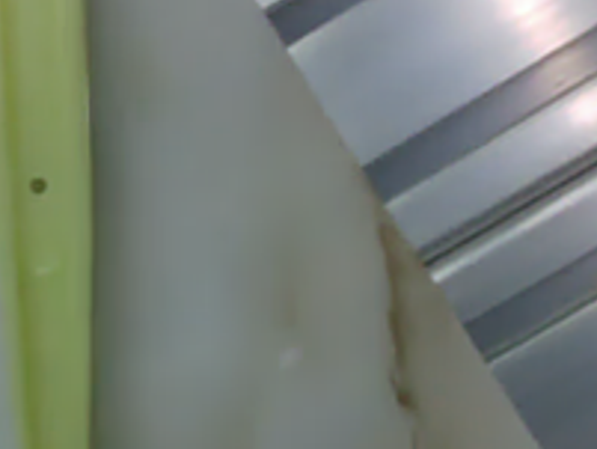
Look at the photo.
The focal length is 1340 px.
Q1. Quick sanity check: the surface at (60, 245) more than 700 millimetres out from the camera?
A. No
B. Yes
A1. A. No

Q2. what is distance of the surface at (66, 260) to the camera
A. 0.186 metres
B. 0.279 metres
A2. B. 0.279 metres

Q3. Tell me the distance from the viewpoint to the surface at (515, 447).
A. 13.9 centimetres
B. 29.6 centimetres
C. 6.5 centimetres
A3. B. 29.6 centimetres

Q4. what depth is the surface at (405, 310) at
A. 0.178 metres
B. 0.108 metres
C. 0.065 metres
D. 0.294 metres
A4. D. 0.294 metres

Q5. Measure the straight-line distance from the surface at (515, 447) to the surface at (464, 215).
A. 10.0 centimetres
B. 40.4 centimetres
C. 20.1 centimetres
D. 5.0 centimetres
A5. D. 5.0 centimetres

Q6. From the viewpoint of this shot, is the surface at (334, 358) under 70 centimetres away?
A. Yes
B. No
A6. A. Yes

